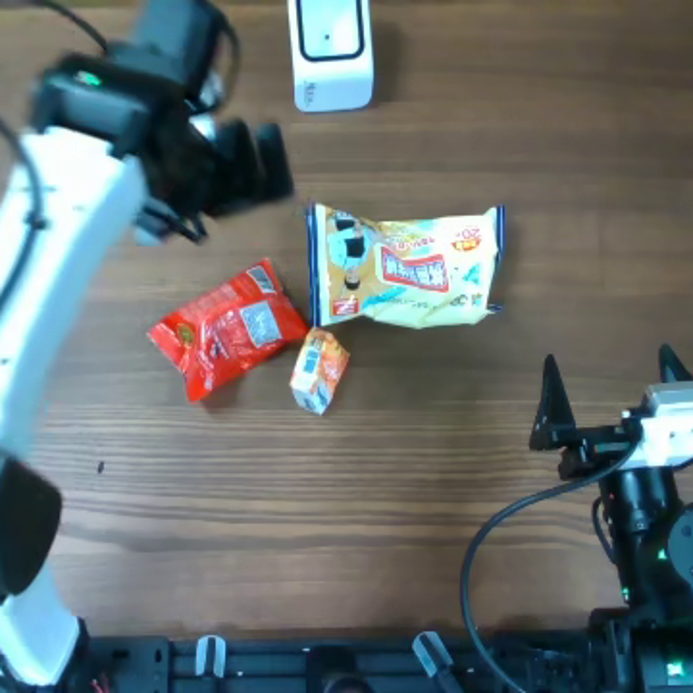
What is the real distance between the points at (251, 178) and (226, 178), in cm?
2.0
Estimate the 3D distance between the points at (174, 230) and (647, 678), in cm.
50.3
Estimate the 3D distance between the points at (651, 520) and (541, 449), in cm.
9.8
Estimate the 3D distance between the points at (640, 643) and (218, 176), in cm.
46.1
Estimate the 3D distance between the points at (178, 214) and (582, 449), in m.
0.362
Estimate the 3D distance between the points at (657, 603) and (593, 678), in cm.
9.2
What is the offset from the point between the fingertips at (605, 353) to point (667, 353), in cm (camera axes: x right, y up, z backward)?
4.8, 0.0, 1.1
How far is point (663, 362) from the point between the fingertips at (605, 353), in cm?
4.9
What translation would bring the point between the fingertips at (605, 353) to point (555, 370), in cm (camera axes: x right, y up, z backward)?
-4.9, -1.4, 2.0
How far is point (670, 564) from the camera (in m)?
0.595
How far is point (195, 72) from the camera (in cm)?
58.0
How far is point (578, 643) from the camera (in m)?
0.728
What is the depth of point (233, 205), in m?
0.665
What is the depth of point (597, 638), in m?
0.703
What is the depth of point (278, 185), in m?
0.676
